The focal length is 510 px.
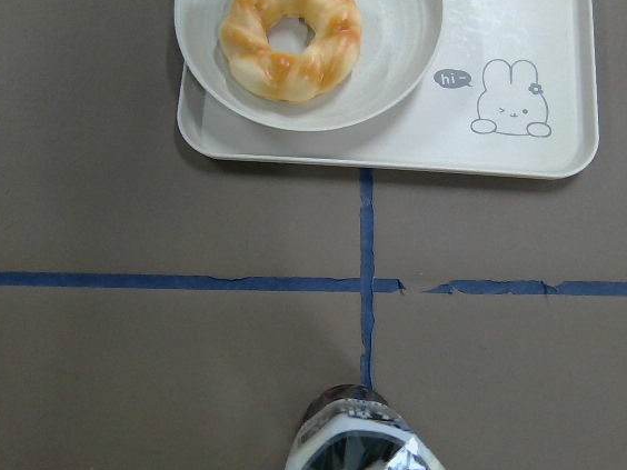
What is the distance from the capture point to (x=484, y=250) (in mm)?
366

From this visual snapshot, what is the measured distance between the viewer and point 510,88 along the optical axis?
1.285ft

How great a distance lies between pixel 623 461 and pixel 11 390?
41.5 centimetres

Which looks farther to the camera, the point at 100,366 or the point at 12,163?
the point at 12,163

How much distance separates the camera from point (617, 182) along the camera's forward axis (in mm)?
375

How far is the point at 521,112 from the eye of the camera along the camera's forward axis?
0.387 metres

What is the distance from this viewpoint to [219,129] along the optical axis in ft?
1.271

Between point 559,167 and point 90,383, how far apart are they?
0.368 m

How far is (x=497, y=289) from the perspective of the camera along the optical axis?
0.360 m

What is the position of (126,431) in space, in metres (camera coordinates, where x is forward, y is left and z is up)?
(0.347, 0.126, -0.132)

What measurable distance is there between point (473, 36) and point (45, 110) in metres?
0.336

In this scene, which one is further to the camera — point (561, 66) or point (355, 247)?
point (561, 66)

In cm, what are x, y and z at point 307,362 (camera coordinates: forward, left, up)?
(35.3, 0.4, -8.8)

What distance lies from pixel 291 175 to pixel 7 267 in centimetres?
21.4

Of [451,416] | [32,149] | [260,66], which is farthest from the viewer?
[32,149]

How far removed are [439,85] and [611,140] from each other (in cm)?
13.6

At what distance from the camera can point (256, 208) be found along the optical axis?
37.7 cm

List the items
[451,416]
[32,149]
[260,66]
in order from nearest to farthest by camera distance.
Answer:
[451,416], [260,66], [32,149]

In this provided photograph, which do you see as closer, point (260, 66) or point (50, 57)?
point (260, 66)

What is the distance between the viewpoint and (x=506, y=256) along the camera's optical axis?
0.365 m

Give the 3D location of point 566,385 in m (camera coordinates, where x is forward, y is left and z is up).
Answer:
(0.346, -0.173, -0.103)

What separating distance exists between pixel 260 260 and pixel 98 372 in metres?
0.134

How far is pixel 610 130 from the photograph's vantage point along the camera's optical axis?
1.258ft
